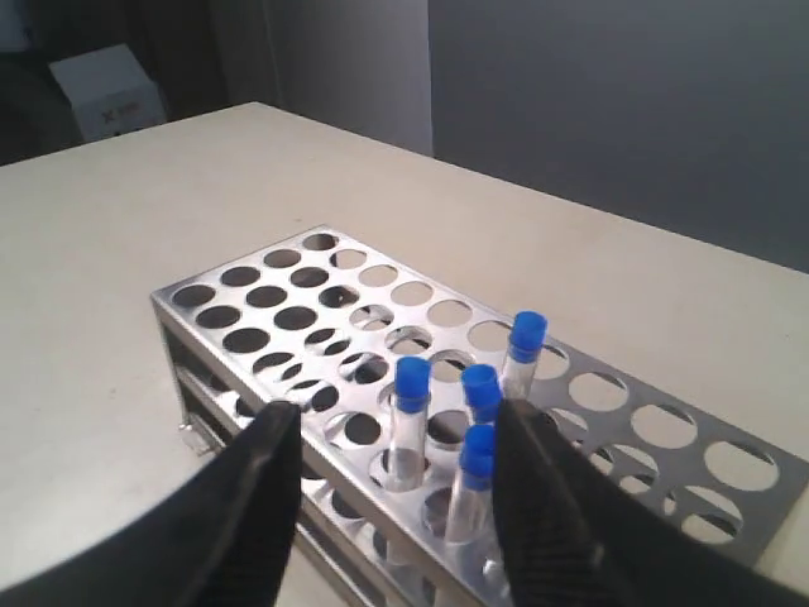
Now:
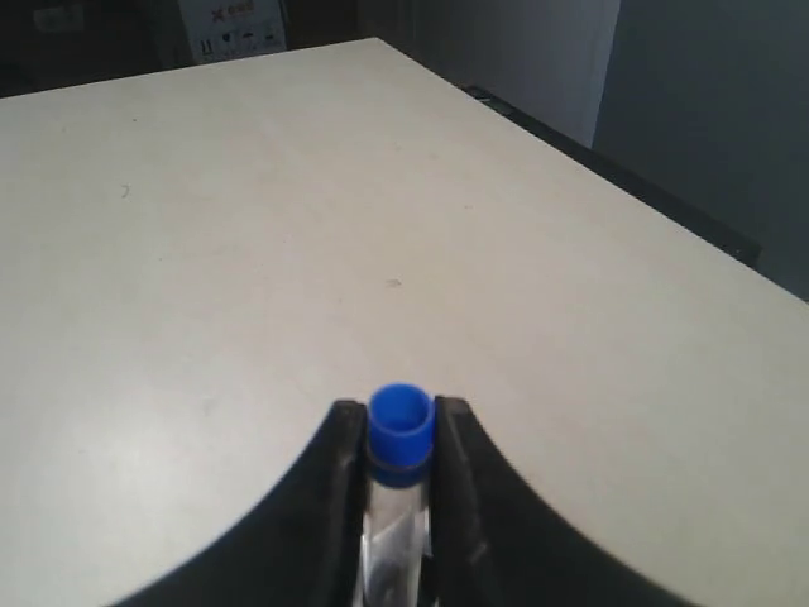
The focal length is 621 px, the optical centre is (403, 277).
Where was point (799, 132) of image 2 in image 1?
[555, 124]
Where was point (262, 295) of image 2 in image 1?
[215, 239]
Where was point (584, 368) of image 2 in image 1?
[414, 236]
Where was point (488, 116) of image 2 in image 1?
[343, 136]
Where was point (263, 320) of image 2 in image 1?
[220, 249]
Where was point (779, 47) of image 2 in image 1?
[529, 71]
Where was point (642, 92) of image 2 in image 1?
[457, 121]
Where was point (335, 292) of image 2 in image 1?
[262, 231]
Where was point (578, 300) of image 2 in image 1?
[409, 211]
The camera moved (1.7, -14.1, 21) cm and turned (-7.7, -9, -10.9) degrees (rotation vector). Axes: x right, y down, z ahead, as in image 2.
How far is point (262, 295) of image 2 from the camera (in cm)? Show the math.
In image 1: (215, 239)
Lens distortion: small
Without the rotation = (215, 239) rotated by (7.7, 9, 10.9) degrees = (332, 131)
Parallax in y = 131 - 295 = -164 px
Pixels from centre = 131 - 277 = -146 px
Depth = (focal length * move down - pixels from centre * move ahead) / parallax = (621 * (-14.1) - (-146) * 21) / (-164) = (-8756.1 - (-3066)) / (-164) = -5690.1 / (-164) = 34.7 cm
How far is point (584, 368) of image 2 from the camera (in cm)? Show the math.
In image 1: (414, 236)
Lens distortion: small
Without the rotation = (414, 236) rotated by (7.7, 9, 10.9) degrees = (529, 162)
Parallax in y = 162 - 368 = -206 px
Pixels from centre = 162 - 277 = -115 px
Depth = (focal length * move down - pixels from centre * move ahead) / parallax = (621 * (-14.1) - (-115) * 21) / (-206) = (-8756.1 - (-2415)) / (-206) = -6341.1 / (-206) = 30.8 cm
